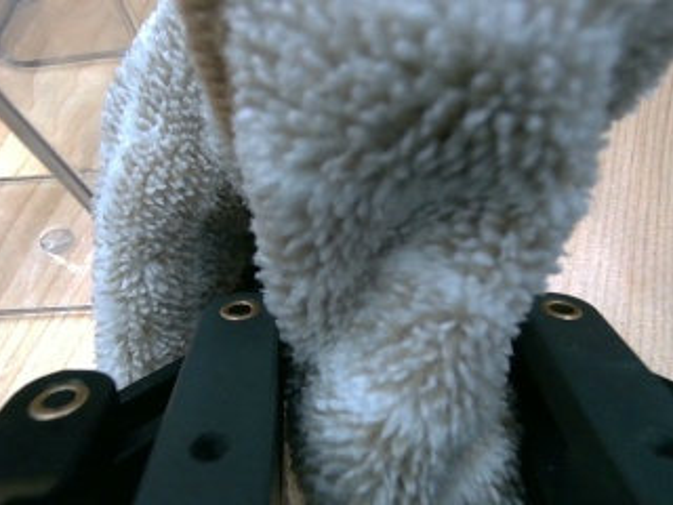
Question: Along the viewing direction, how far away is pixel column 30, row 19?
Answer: Around 7.5 in.

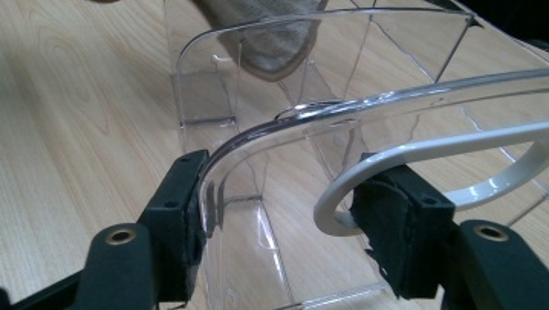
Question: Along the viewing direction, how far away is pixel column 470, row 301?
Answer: Around 2.7 in.

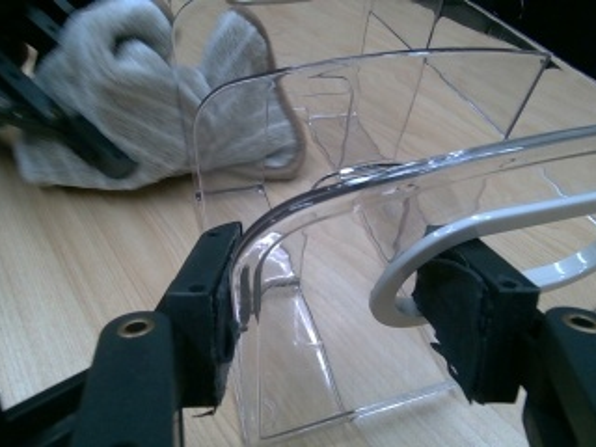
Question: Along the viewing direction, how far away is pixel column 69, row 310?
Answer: Around 8.2 in.

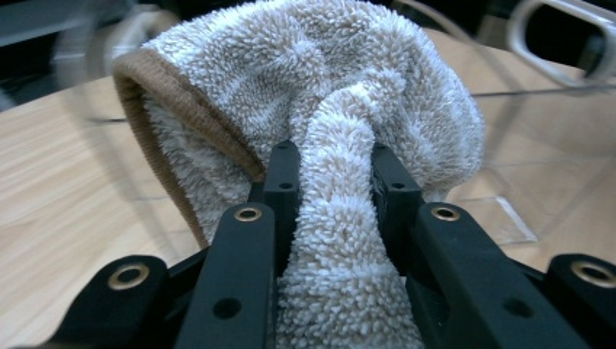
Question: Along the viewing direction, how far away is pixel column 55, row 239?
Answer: Around 8.6 in.

